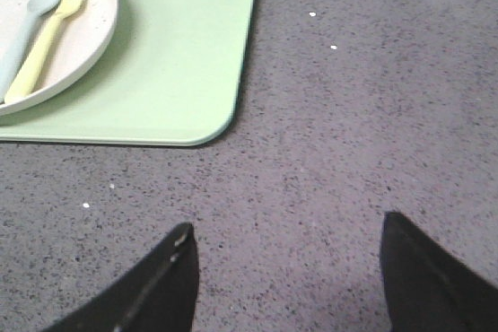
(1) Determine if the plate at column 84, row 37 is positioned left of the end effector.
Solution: Yes
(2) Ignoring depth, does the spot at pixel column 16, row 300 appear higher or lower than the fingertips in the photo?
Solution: In the photo, the spot at pixel column 16, row 300 appears lower than the fingertips.
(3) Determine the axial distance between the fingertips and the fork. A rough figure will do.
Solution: 10 inches more.
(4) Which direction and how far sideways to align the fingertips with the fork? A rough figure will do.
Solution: 9 inches to the left.
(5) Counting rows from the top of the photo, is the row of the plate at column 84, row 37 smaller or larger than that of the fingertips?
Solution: The row number is smaller for the plate at column 84, row 37.
